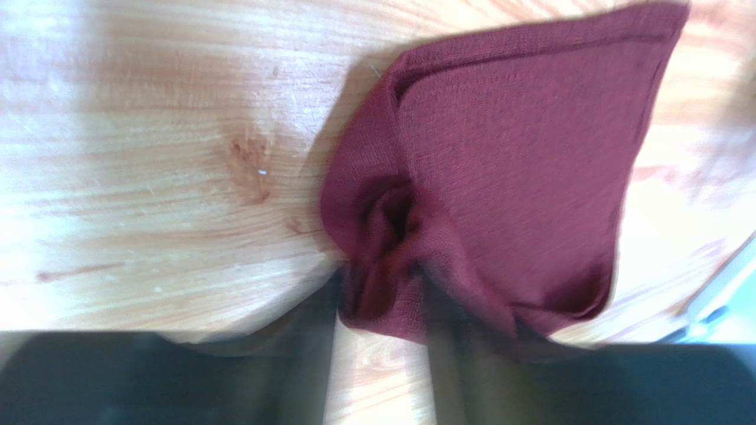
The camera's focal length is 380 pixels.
the maroon fabric @ (484,157) side-to-side offset: Right by 4.7 centimetres
